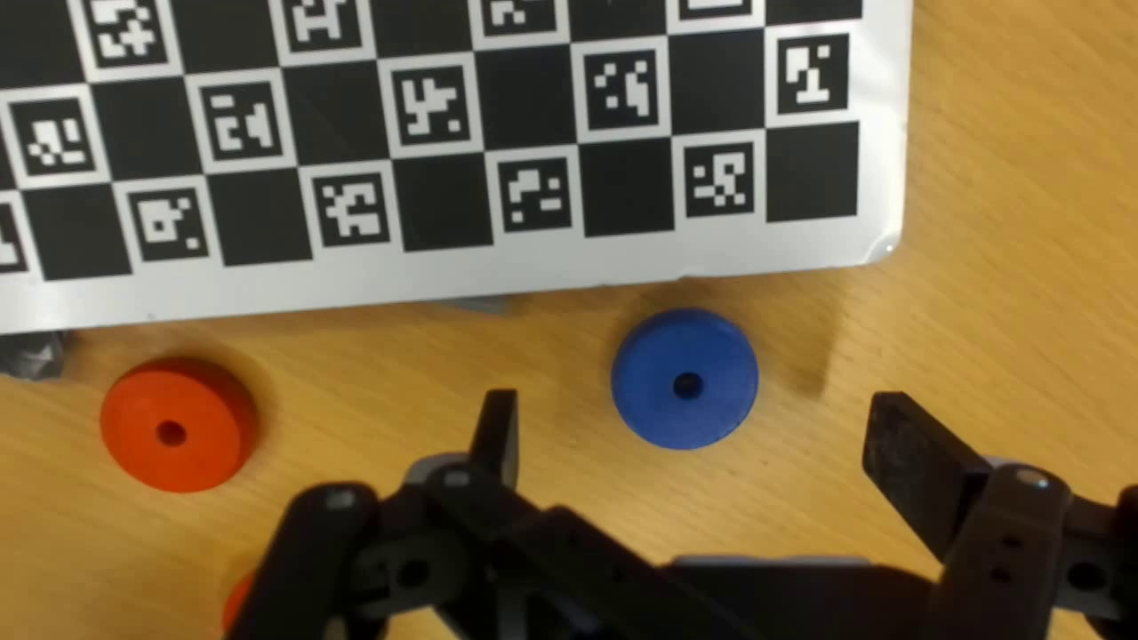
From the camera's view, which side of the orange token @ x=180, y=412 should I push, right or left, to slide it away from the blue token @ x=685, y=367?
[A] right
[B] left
[A]
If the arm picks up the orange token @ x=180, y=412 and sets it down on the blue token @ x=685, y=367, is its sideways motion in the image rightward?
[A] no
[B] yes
[B]
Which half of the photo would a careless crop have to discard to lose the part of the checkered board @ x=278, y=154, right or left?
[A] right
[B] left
[B]
